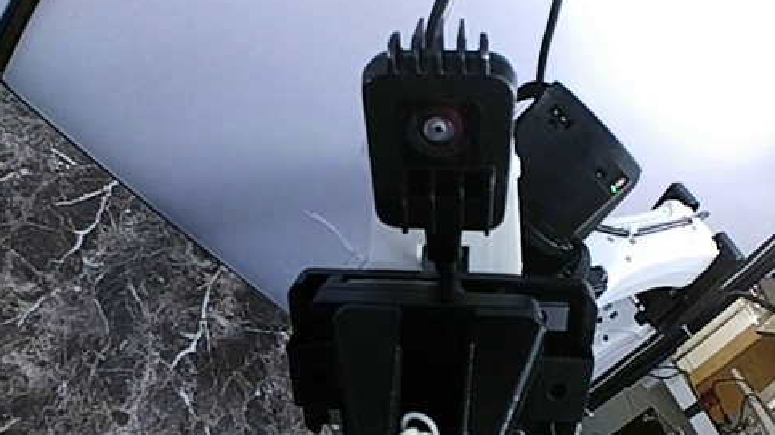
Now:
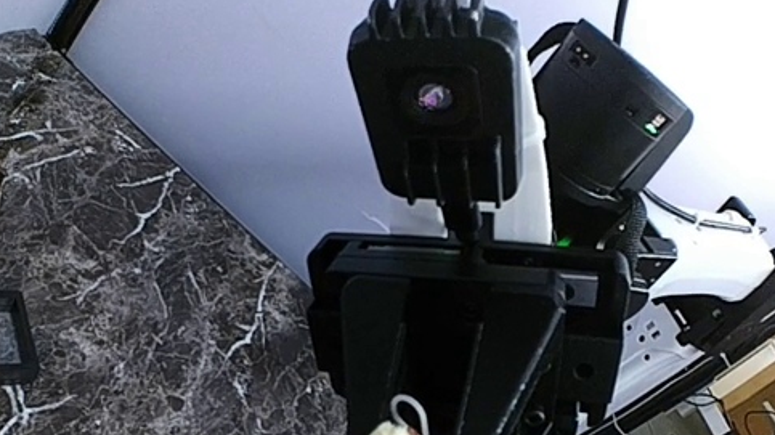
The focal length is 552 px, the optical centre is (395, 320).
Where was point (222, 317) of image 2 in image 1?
[165, 327]
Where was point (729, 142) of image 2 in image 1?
[672, 109]
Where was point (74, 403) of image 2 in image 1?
[19, 426]
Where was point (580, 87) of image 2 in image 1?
moved
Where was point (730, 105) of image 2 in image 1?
[671, 72]
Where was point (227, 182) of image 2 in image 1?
[167, 191]
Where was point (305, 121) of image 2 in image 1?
[238, 123]
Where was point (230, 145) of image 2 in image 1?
[167, 153]
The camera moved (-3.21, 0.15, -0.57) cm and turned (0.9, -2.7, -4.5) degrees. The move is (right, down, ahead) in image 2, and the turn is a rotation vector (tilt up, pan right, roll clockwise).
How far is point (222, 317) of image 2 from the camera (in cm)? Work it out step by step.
In image 1: (165, 327)
Lens distortion: too large to triangulate
Estimated depth ≈ 54.1 cm
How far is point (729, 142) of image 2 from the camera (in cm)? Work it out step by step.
In image 1: (672, 109)
Lens distortion: too large to triangulate
Estimated depth ≈ 59.9 cm
